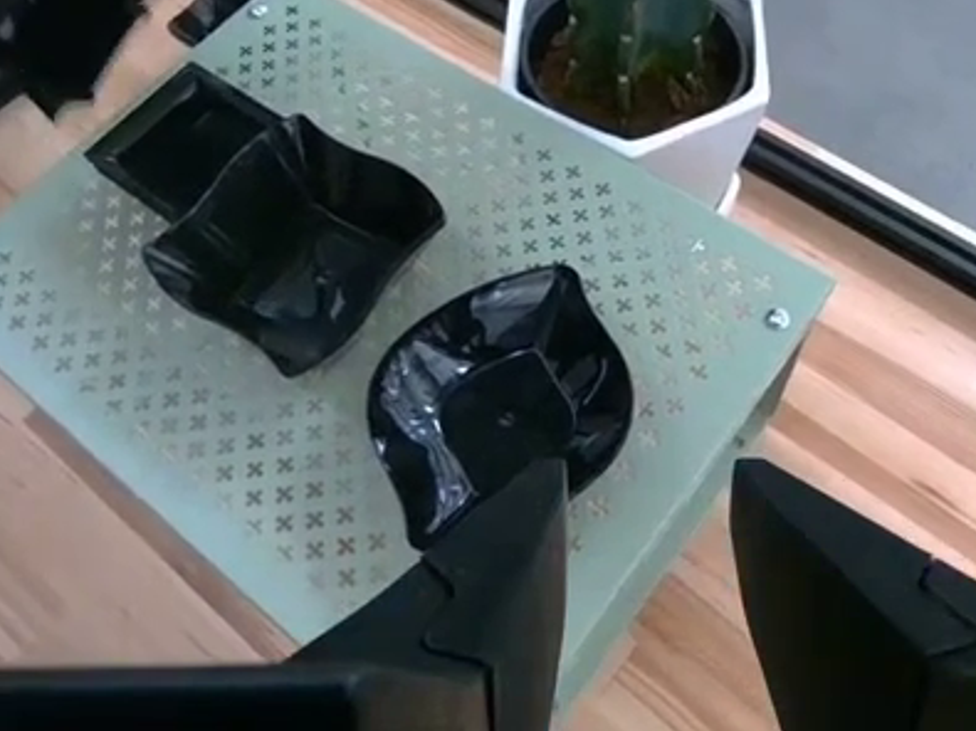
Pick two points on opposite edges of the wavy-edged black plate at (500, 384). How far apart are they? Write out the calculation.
True span ≈ 8.9 cm
Opposite edges: (376, 446), (622, 354)
Span in the image = √((622 - 376)² + (446 - 354)²) = 263 px
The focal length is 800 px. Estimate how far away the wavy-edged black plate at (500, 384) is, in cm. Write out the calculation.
Distance from the camera = focal length × true span / span in the image = 800 × 8.9 / 263 = 27.1 cm
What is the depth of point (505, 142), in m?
0.357
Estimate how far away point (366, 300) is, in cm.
28.8
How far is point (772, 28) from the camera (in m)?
1.718
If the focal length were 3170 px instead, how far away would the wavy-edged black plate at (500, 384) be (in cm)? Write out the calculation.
Distance from the camera = focal length × true span / span in the image = 3170 × 8.9 / 263 = 107.3 cm
